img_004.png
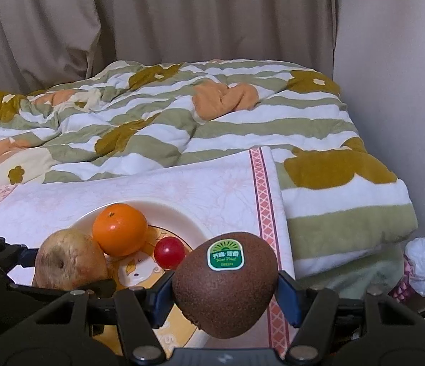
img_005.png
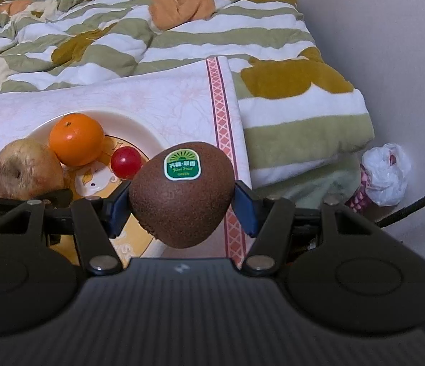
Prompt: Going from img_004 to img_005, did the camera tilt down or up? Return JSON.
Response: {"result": "down"}

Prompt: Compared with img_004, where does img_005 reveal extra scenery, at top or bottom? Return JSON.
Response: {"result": "bottom"}

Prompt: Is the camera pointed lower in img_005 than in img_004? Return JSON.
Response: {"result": "yes"}

